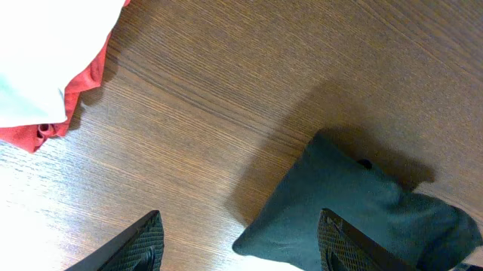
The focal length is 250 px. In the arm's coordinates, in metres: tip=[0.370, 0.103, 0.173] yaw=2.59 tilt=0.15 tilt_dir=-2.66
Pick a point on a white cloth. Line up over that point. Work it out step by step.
White cloth: at (54, 30)
Going straight down, the gripper lands at: (228, 112)
Error right in the image ≈ -0.140 m
Error up in the image ≈ 0.079 m
Image right, in the arm's axes = (cos(yaw), sin(yaw)) = (cos(2.59), sin(2.59)) = (-0.852, 0.524)
Image up, in the arm's axes = (-sin(yaw), cos(yaw)) = (-0.524, -0.852)
Move = error right × image right + error up × image up = -0.140 × (-0.852, 0.524) + 0.079 × (-0.524, -0.852) = (0.078, -0.141) m
Target = tip + move = (0.370, 0.103) + (0.078, -0.141) = (0.448, -0.038) m
Length of the move = √(0.078² + (-0.141)²) = 0.161 m
Lined up before moving (within 0.02 m)? 0.161 ≥ 0.02, so no
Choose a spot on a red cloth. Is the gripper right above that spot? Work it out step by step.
Red cloth: at (27, 136)
Going straight down, the gripper lands at: (228, 112)
Error right in the image ≈ -0.191 m
Error up in the image ≈ -0.013 m
Image right, in the arm's axes = (cos(yaw), sin(yaw)) = (cos(2.59), sin(2.59)) = (-0.852, 0.524)
Image up, in the arm's axes = (-sin(yaw), cos(yaw)) = (-0.524, -0.852)
Move = error right × image right + error up × image up = -0.191 × (-0.852, 0.524) + (-0.013) × (-0.524, -0.852) = (0.170, -0.089) m
Target = tip + move = (0.370, 0.103) + (0.170, -0.089) = (0.540, 0.014) m
Length of the move = √(0.170² + (-0.089)²) = 0.192 m
Lined up (within 0.02 m)? 0.192 ≥ 0.02, so no
